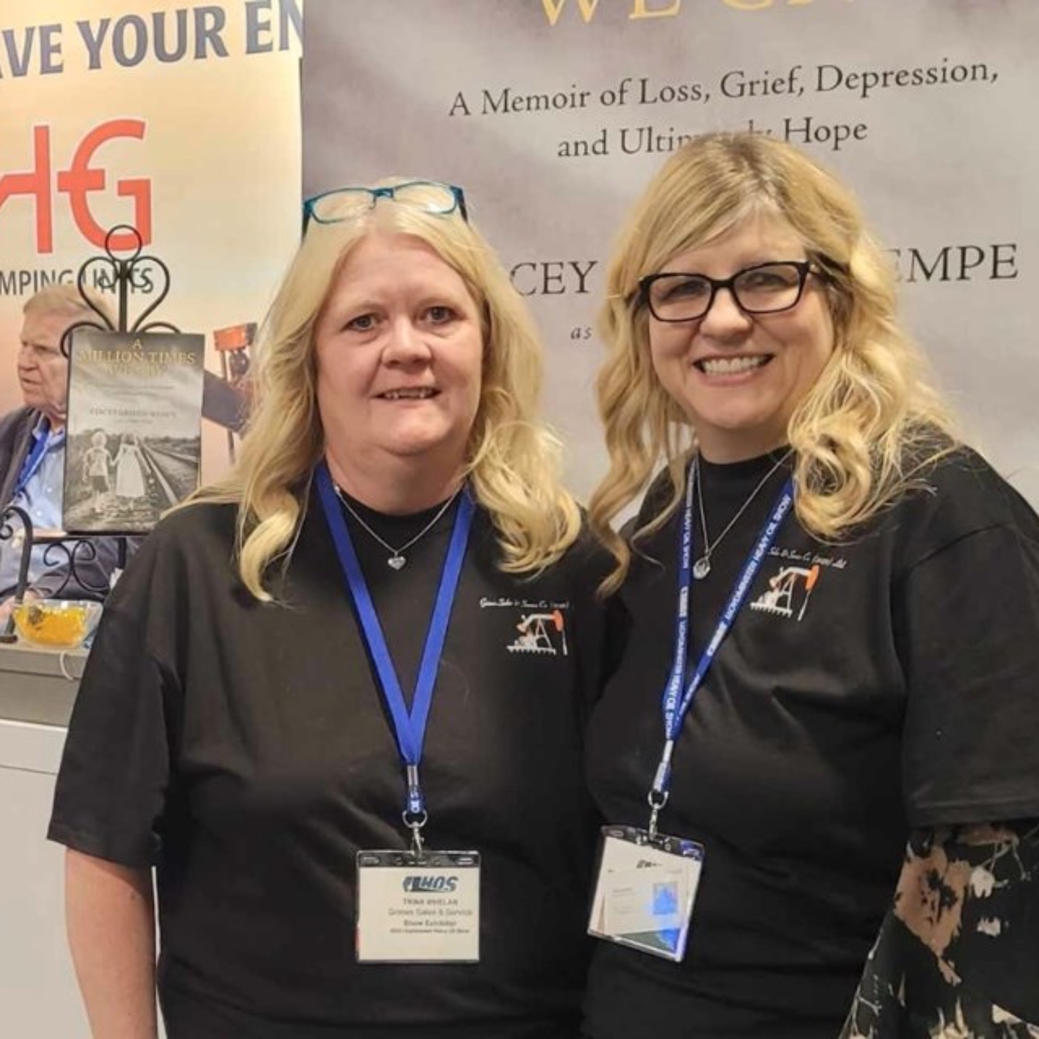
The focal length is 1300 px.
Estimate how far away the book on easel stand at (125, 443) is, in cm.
247.1
